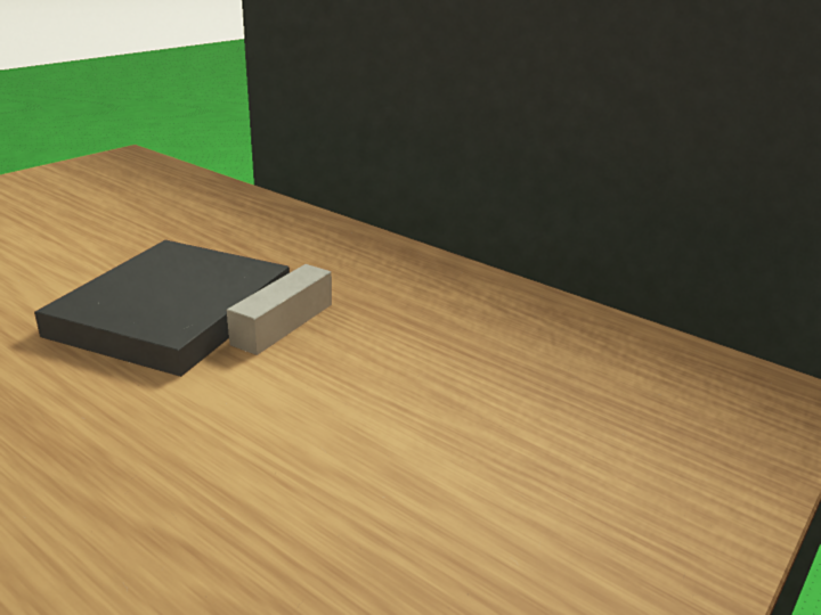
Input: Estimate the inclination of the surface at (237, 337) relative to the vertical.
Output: 0°
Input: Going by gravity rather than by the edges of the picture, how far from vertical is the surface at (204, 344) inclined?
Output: 0°
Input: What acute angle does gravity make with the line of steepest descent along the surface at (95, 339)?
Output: 0°
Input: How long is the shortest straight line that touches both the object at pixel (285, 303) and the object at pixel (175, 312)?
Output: 0.8 cm
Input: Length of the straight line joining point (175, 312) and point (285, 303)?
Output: 10.1 cm
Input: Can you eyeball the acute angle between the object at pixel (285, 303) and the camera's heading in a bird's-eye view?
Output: 29°
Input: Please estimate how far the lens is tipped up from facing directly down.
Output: 62°
